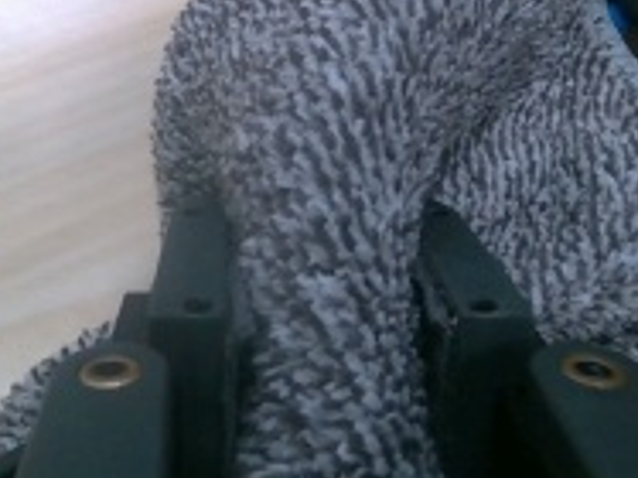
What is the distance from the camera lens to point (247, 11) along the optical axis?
0.09 meters

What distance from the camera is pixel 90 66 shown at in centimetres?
18.7

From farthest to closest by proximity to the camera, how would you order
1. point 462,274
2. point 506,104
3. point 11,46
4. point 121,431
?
point 11,46 > point 506,104 > point 462,274 > point 121,431

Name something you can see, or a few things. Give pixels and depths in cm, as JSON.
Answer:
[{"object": "nubbly fabric", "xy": [445, 107], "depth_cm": 9.6}]

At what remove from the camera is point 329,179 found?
8.5cm

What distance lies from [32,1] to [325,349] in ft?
0.52

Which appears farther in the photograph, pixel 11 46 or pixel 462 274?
pixel 11 46

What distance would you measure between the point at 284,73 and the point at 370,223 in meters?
0.02

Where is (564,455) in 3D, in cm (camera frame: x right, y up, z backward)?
(2.0, -1.8, -6.5)

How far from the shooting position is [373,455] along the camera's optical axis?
0.251 ft

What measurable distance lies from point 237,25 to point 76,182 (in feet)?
0.29

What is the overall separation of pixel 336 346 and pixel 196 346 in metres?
0.01

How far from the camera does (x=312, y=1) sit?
92 millimetres

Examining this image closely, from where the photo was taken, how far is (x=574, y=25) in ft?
0.35

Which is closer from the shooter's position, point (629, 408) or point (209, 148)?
point (629, 408)

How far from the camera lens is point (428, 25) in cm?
9.2

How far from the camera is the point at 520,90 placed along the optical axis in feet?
0.35

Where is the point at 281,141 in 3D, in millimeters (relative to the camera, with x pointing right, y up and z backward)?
(-5, 11, -86)
